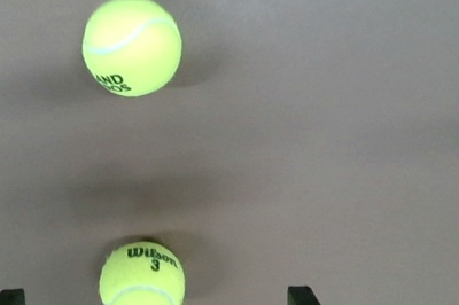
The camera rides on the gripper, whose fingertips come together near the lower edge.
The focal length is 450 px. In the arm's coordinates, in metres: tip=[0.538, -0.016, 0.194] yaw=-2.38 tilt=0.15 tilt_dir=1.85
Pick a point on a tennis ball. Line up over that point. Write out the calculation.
Tennis ball: pixel (131, 46)
Going straight down, the gripper lands at: (187, 148)
Offset right in the picture: about -0.031 m
Offset up in the picture: about 0.083 m
Picture right, in the arm's axes = (cos(yaw), sin(yaw)) = (cos(-2.38), sin(-2.38)) = (-0.724, -0.690)
Picture up, in the arm's axes = (-sin(yaw), cos(yaw)) = (0.690, -0.724)
Move = offset right * picture right + offset up * picture up = -0.031 * (-0.724, -0.690) + 0.083 * (0.690, -0.724) = (0.080, -0.039) m
New position = tip + move = (0.538, -0.016) + (0.080, -0.039) = (0.618, -0.055) m
Distance to move = sqrt(0.080^2 + (-0.039)^2) = 0.089 m
Lined up before moving (within 0.02 m)? 0.089 >= 0.02, so no
